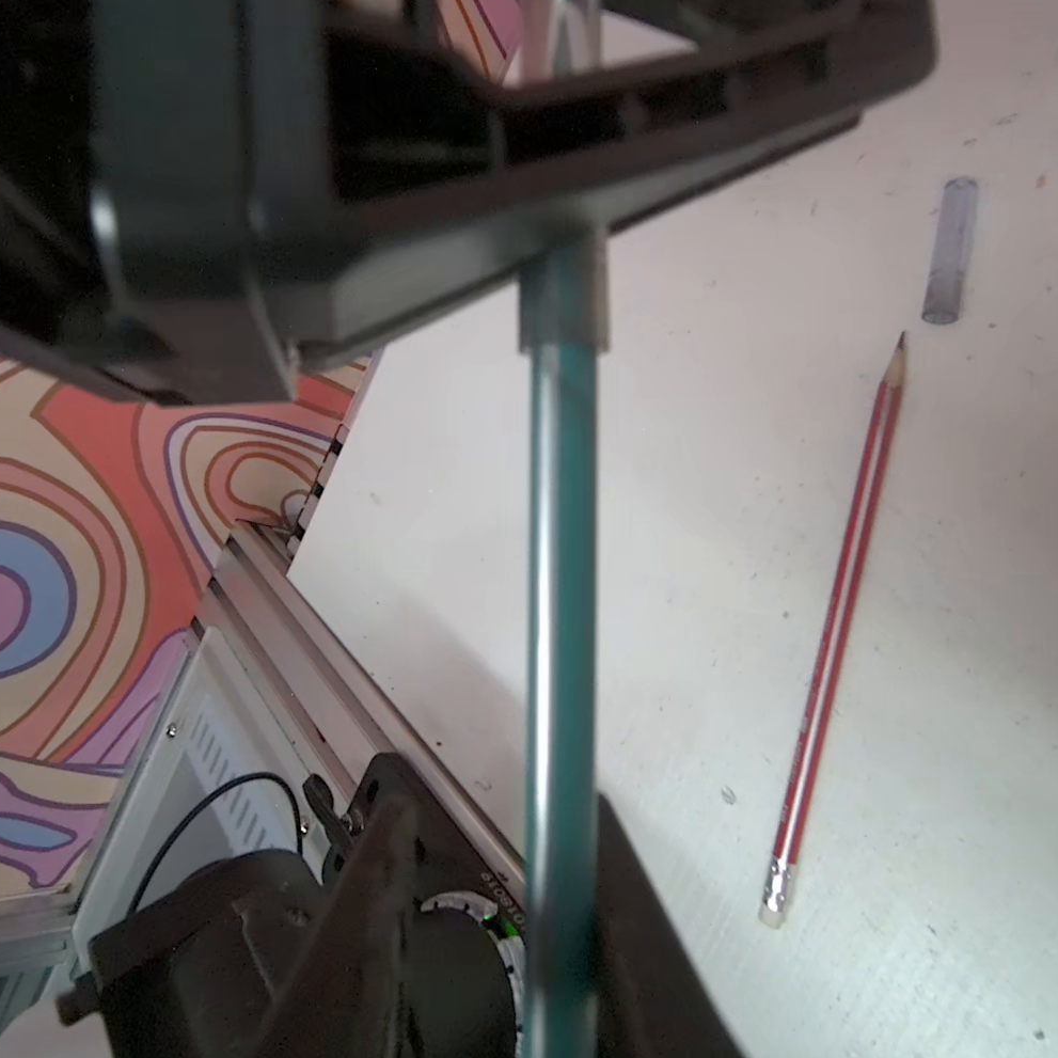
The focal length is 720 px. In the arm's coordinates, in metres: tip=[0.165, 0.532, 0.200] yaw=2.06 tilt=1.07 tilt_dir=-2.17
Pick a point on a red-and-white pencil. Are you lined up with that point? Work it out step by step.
Red-and-white pencil: pixel (897, 366)
Going straight down, the gripper lands at: (876, 803)
Error right in the image ≈ 0.034 m
Error up in the image ≈ 0.128 m
Image right, in the arm's axes = (cos(yaw), sin(yaw)) = (cos(2.06), sin(2.06)) = (-0.470, 0.883)
Image up, in the arm's axes = (-sin(yaw), cos(yaw)) = (-0.883, -0.470)
Move = error right × image right + error up × image up = 0.034 × (-0.470, 0.883) + 0.128 × (-0.883, -0.470) = (-0.129, -0.030) m
Target = tip + move = (0.165, 0.532) + (-0.129, -0.030) = (0.036, 0.502) m
Length of the move = √((-0.129)² + (-0.030)²) = 0.132 m
Lined up (within 0.02 m)? 0.132 ≥ 0.02, so no
